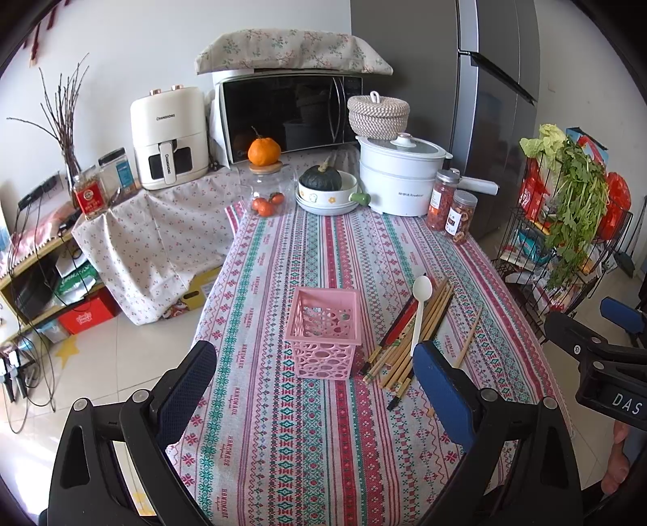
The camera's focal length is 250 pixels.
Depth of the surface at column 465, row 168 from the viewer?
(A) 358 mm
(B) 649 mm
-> B
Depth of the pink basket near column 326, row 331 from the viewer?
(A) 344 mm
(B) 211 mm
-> A
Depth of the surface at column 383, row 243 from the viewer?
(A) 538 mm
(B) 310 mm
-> A
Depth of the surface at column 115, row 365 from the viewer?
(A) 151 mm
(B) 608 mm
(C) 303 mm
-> B
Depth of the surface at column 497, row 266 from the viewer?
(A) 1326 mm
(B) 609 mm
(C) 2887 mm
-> B
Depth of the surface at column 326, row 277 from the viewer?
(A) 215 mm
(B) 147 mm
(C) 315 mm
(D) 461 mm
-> D
